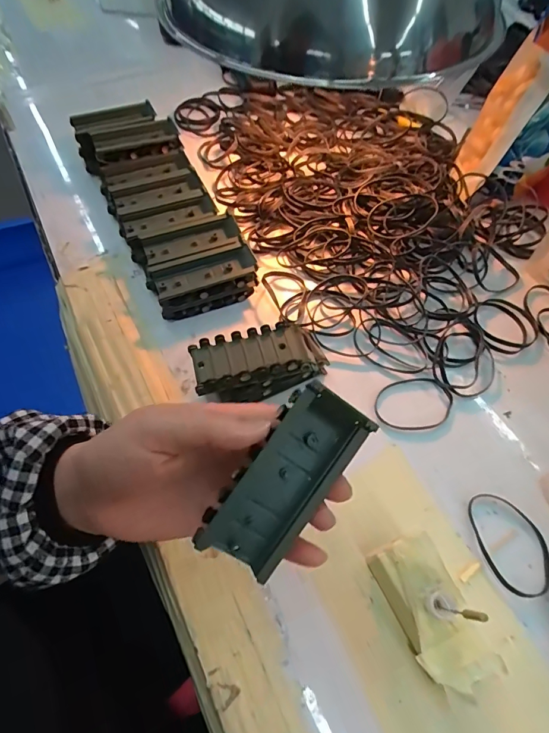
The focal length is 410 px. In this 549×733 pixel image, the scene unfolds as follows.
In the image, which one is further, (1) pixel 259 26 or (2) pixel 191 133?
(2) pixel 191 133

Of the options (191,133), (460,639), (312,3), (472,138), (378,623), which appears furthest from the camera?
(191,133)

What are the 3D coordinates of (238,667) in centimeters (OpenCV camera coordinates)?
(-2.2, 18.6, 25.3)

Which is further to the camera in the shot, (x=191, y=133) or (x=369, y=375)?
(x=191, y=133)

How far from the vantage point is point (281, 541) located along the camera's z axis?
0.206 metres

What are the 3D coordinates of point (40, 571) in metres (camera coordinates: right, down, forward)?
(-0.124, 0.109, 0.218)

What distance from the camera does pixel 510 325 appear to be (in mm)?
401

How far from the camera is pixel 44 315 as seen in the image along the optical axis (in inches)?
28.99

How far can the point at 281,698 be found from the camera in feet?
0.804

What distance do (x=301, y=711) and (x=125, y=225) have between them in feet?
1.410

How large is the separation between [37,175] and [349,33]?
430 mm

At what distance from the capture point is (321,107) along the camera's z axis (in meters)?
0.584

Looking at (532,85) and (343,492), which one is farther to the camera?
(532,85)

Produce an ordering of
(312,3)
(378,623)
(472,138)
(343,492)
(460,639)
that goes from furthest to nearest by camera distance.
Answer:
(472,138)
(312,3)
(378,623)
(460,639)
(343,492)

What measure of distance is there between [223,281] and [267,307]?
0.057 meters

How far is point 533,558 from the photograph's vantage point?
290 millimetres

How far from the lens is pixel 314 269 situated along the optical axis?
0.437 m

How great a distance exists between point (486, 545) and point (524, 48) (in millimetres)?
441

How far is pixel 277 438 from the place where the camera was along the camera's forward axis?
0.199 metres

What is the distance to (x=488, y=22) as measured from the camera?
1.052 feet

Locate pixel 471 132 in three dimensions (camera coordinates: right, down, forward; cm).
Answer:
(22.6, -26.8, 46.9)

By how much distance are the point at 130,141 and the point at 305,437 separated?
0.455m
